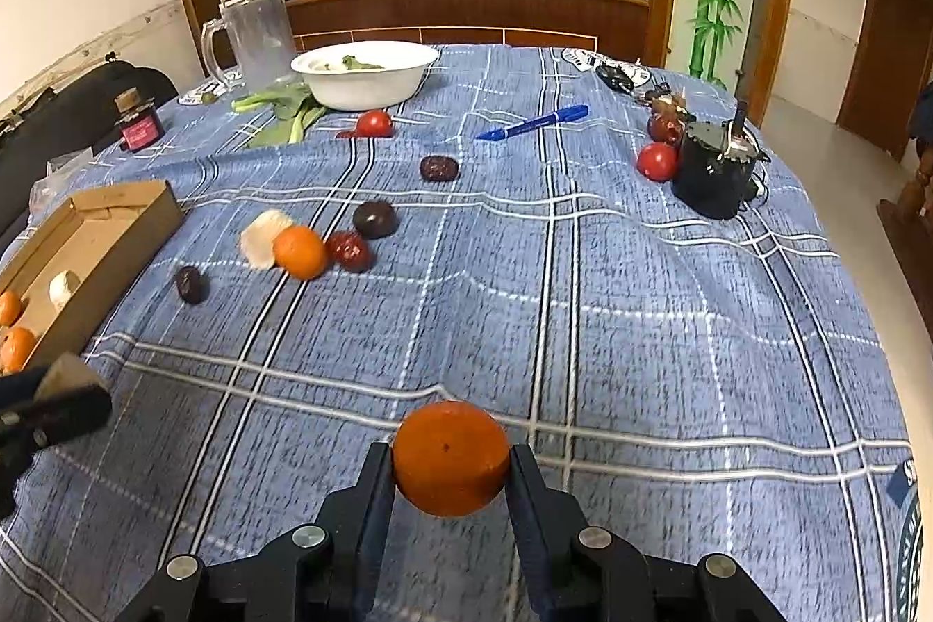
Operator: Is the orange at pixel x=450, y=449's width under 3 in?
Robot: Yes
Operator: I'd like to know which is nearer the camera: the orange at pixel x=450, y=449 or the tomato at pixel x=373, y=123.
Robot: The orange
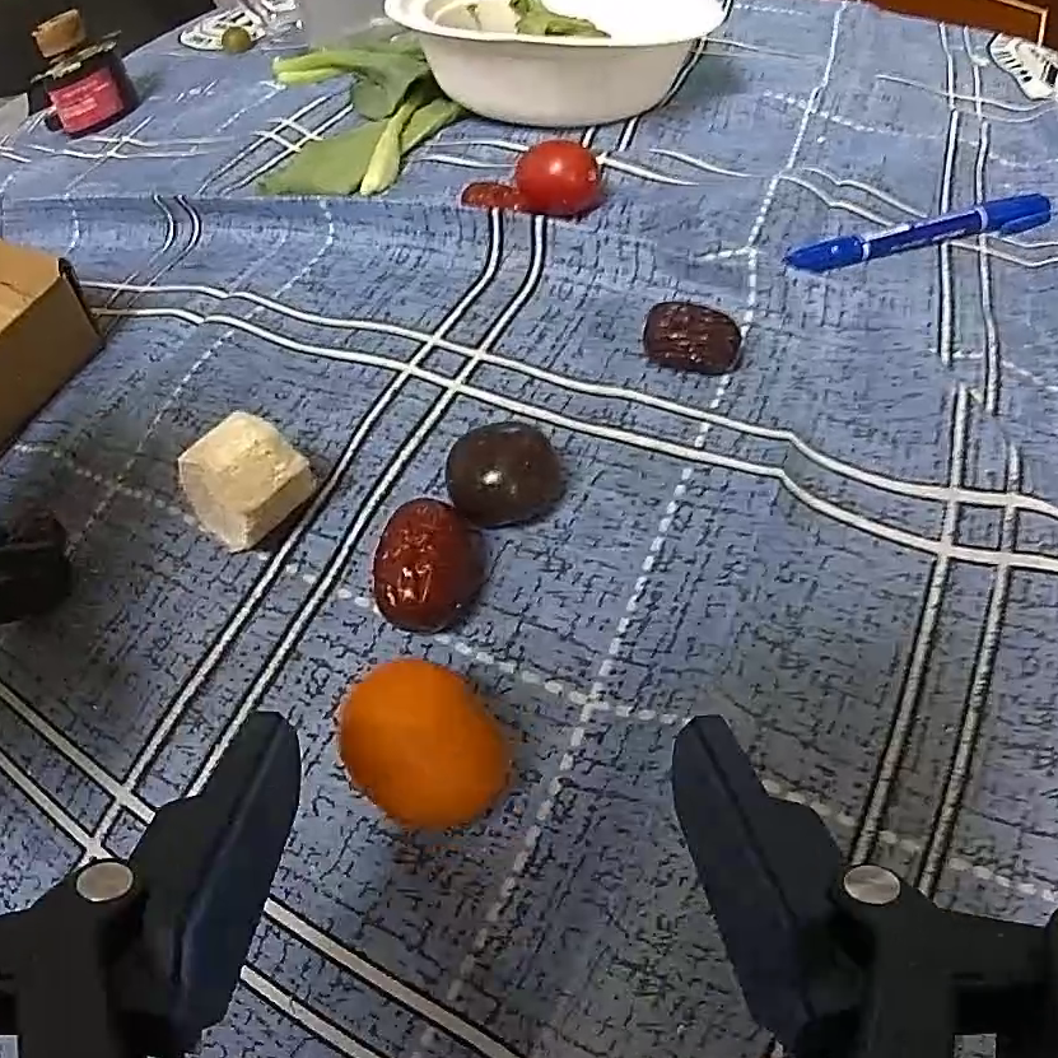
Operator: I'd like to know which is nearer the camera: the reddish date at pixel x=427, y=560 or the orange at pixel x=419, y=745.
Robot: The orange
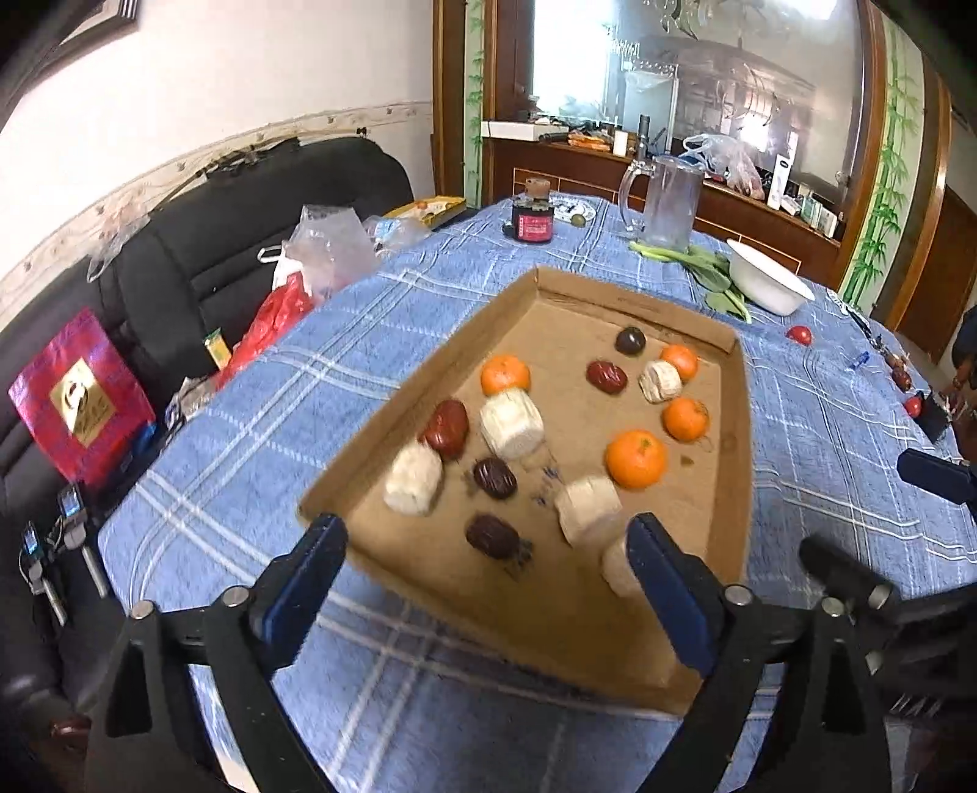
Operator: I'd like to know which is nearer the camera: the wrinkled dark date at pixel x=446, y=433 or the pitcher.
Robot: The wrinkled dark date
